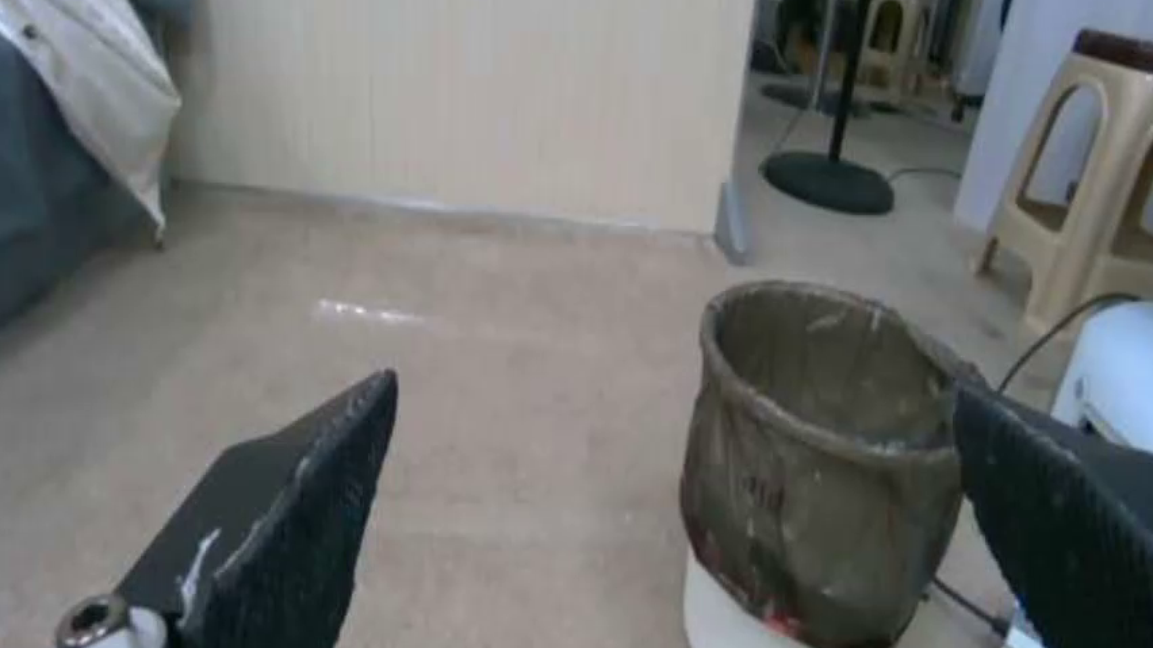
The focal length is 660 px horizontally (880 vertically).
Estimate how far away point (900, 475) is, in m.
0.489
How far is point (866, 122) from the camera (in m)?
3.008
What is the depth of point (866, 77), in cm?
380.4
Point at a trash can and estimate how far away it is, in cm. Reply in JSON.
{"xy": [812, 498], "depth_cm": 51.6}
